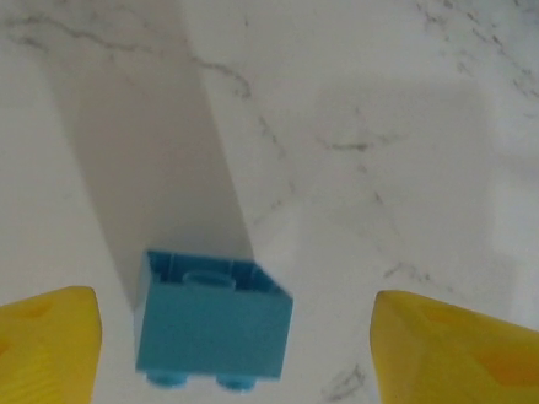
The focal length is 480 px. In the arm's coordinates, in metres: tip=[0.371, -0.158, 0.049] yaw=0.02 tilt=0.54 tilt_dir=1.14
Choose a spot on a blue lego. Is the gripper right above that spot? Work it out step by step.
Blue lego: at (214, 319)
Going straight down, the gripper lands at: (229, 305)
Gap right in the picture ≈ -0.003 m
Gap up in the picture ≈ -0.003 m
Picture right, in the arm's axes = (cos(yaw), sin(yaw)) = (cos(0.02), sin(0.02)) = (1.000, 0.020)
Picture up, in the arm's axes = (-sin(yaw), cos(yaw)) = (-0.020, 1.000)
Move = gap right × picture right + gap up × picture up = -0.003 × (1.000, 0.020) + (-0.003) × (-0.020, 1.000) = (-0.003, -0.003) m
Target = tip + move = (0.371, -0.158) + (-0.003, -0.003) = (0.368, -0.161) m
Distance to move = √((-0.003)² + (-0.003)²) = 0.004 m
Lined up (within 0.02 m)? 0.004 < 0.02, so yes
